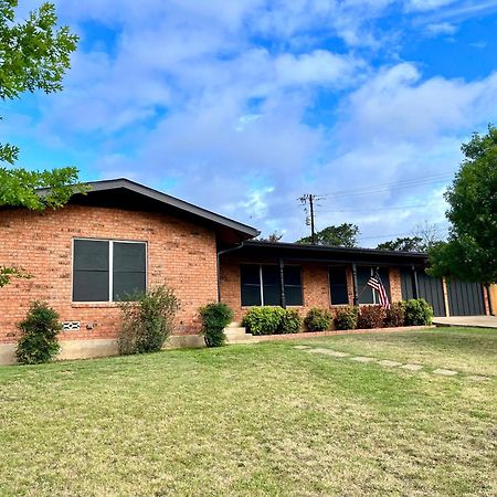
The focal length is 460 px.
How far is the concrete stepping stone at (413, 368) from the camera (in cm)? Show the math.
Edge pixels: (401, 366), (423, 368)
Actual size ≈ 35.5 cm
Size in the image = √((423 - 401)² + (368 - 366)²) = 22 px
Depth = focal length × actual size / size in the image = 460 × 35.5 / 22 = 742.3 cm
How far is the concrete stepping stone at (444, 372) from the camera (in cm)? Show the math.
Edge pixels: (432, 370), (457, 374)
Actual size ≈ 39.0 cm
Size in the image = √((457 - 432)² + (374 - 370)²) = 25 px
Depth = focal length × actual size / size in the image = 460 × 39.0 / 25 = 717.6 cm
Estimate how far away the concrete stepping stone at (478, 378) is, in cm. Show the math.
Edge pixels: (467, 377), (490, 379)
Actual size ≈ 34.3 cm
Size in the image = √((490 - 467)² + (379 - 377)²) = 23 px
Depth = focal length × actual size / size in the image = 460 × 34.3 / 23 = 686.0 cm
